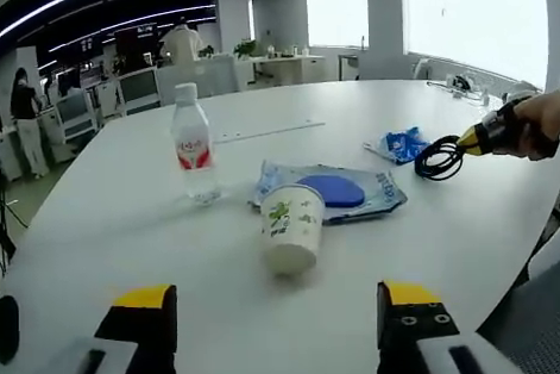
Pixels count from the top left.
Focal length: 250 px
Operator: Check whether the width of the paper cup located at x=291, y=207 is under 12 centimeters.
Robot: Yes
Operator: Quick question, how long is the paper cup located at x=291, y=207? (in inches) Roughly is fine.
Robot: 4 inches
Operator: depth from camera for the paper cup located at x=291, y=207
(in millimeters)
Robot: 255 millimeters
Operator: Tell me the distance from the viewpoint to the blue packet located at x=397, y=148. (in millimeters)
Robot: 476 millimeters
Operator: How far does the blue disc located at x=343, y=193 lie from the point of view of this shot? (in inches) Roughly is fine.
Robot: 14 inches
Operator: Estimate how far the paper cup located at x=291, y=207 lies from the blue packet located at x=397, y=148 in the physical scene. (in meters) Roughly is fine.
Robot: 0.33 meters
